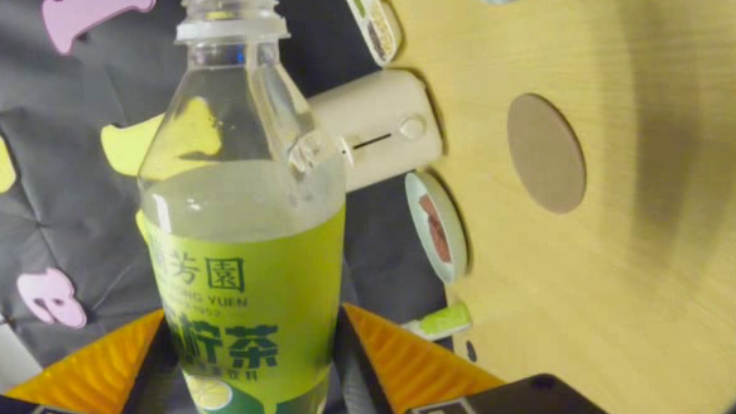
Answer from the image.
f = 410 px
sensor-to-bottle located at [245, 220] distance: 9 cm
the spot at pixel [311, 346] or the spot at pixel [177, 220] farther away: The spot at pixel [311, 346]
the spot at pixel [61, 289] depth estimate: 82 cm
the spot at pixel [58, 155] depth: 71 cm
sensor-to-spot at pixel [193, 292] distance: 10 cm
